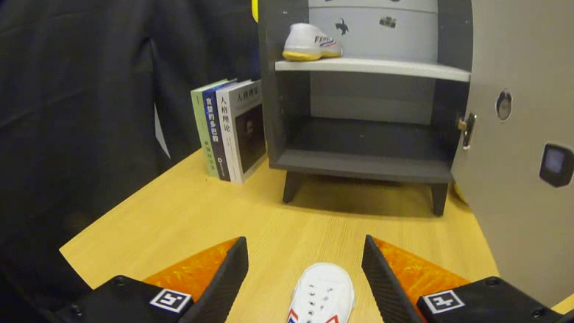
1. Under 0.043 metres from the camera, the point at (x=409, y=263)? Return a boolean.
false
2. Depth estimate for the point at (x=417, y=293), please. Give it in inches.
approximately 2.9 inches
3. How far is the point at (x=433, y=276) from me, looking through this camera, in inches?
approximately 3.3 inches
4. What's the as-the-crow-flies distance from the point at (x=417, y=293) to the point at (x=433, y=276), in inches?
approximately 0.7 inches
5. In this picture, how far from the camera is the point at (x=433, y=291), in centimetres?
approximately 7.1 centimetres
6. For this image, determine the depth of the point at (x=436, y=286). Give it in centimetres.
approximately 7.5 centimetres
